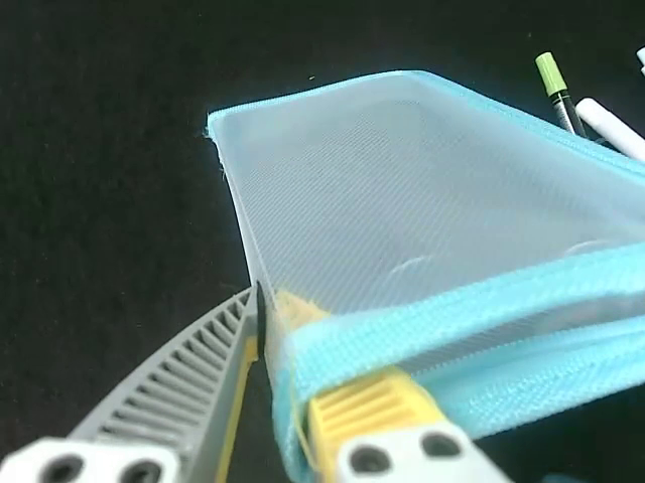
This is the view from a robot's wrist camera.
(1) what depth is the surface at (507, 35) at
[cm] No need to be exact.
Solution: About 28cm.
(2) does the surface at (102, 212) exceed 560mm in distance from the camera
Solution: No.
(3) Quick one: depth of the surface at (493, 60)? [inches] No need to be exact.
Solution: About 11in.
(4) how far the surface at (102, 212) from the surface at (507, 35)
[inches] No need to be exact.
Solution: About 11in.
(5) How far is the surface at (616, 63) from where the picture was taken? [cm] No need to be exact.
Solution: About 28cm.
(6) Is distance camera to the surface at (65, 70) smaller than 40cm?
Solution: Yes.
